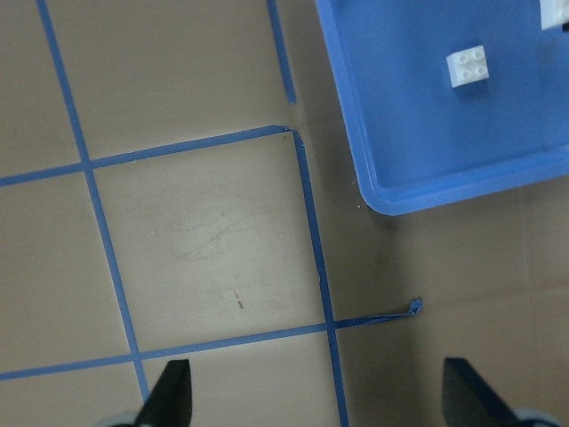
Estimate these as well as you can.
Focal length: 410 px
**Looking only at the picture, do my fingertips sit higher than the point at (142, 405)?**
yes

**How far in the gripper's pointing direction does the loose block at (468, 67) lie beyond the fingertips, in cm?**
roughly 29.4 centimetres

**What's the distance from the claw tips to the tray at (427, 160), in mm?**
roughly 356 millimetres

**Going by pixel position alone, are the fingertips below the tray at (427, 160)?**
yes

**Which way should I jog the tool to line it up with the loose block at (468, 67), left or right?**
right

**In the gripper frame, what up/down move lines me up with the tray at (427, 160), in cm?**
8.6 centimetres up

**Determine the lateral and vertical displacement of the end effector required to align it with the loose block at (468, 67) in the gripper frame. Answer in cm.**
18.0 centimetres right; 18.4 centimetres up

